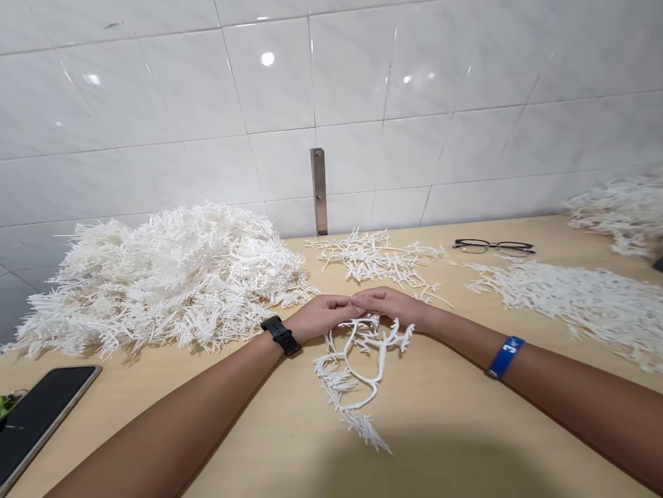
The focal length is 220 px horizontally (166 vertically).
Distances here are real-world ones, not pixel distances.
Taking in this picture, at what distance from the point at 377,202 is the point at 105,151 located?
0.686 m

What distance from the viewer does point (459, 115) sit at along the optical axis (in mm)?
529

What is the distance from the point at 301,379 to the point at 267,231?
35.6 centimetres

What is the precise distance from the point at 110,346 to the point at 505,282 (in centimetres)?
65.5

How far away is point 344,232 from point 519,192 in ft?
1.626

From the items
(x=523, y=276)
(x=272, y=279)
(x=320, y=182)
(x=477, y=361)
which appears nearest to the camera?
(x=477, y=361)

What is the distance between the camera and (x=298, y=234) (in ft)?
2.176

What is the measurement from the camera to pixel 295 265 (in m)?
0.413

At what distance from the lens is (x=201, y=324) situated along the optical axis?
0.301m

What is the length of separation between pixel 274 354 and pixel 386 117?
632 millimetres

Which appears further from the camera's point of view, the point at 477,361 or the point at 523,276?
the point at 523,276

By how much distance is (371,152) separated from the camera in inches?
21.81

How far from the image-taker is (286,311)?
38.9 cm

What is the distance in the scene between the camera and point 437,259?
54.3 cm

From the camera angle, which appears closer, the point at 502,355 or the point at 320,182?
the point at 502,355

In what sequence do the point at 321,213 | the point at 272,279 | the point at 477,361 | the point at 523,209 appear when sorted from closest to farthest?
the point at 477,361
the point at 272,279
the point at 321,213
the point at 523,209

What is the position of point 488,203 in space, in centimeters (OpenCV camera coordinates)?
(44.6, -17.5, 72.2)

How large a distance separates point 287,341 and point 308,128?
55.5cm

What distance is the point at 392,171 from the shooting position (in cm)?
59.4

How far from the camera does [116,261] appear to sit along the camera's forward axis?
0.332 m

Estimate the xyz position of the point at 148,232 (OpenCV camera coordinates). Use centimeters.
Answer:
(-28.4, -3.4, 30.0)

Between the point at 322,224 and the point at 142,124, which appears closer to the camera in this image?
the point at 142,124

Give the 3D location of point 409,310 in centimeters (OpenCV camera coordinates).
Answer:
(10.2, 11.1, 31.4)
